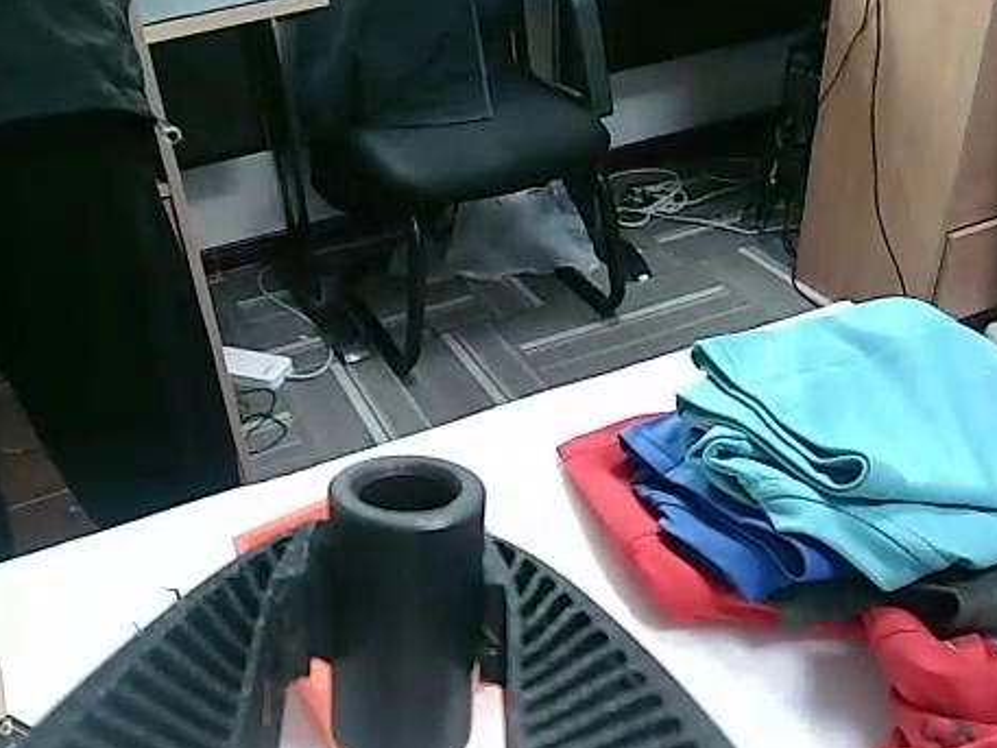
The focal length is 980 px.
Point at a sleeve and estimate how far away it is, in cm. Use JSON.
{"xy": [409, 633], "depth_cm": 13.0}
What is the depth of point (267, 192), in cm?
192.8
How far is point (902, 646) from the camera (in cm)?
36.7
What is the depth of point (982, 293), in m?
1.644
